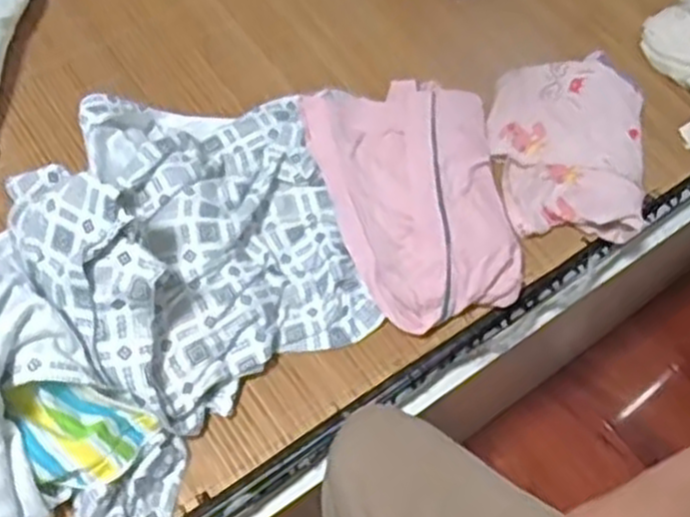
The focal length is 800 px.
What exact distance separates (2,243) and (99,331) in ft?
0.53

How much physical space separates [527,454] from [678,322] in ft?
1.12

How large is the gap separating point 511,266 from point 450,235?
71 millimetres

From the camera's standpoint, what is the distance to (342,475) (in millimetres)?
666

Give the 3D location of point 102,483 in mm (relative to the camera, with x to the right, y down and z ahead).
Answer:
(-189, 175, 632)

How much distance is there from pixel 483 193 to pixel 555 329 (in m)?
0.47

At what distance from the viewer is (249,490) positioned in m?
0.69

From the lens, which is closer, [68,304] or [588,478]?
[68,304]

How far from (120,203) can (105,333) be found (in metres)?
0.10

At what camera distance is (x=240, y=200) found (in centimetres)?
78.1

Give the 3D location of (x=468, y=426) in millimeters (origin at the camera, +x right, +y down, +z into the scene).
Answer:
(175, 238, 1123)

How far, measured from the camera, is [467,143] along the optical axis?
2.687ft

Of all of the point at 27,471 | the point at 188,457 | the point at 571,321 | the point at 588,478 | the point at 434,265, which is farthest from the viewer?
the point at 571,321

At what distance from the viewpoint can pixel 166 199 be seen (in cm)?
74.7

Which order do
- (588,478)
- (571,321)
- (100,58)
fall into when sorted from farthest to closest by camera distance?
(571,321)
(588,478)
(100,58)

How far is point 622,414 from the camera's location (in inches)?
44.54

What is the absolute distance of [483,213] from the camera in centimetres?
78.7

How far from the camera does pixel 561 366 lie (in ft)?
3.87

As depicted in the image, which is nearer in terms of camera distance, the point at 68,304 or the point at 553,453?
the point at 68,304

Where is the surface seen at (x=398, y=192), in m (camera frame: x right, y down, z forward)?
(0.054, -0.066, 0.795)

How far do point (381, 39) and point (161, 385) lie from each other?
0.51m

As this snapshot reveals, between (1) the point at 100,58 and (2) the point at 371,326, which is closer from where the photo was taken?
(2) the point at 371,326

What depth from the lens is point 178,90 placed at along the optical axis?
0.89 metres
